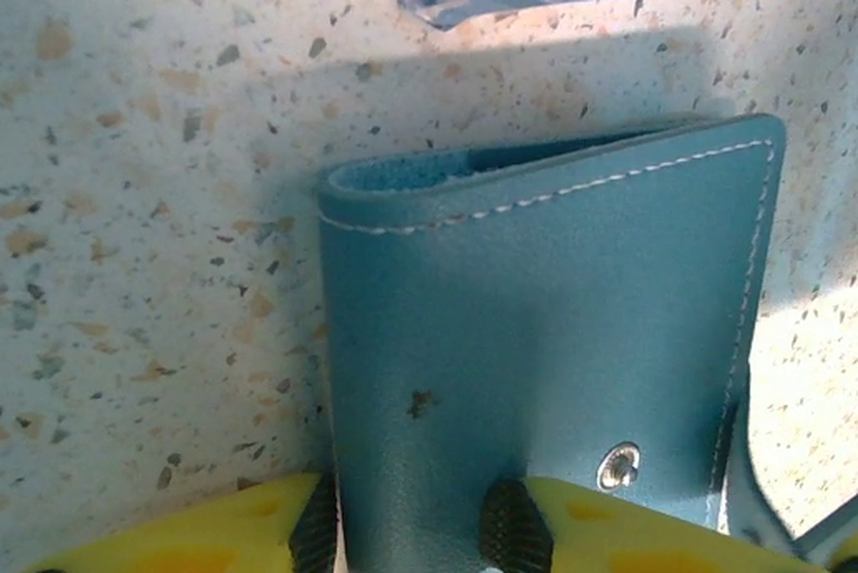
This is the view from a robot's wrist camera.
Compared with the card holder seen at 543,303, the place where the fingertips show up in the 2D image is lower.
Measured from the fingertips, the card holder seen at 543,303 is 3.7 centimetres away.
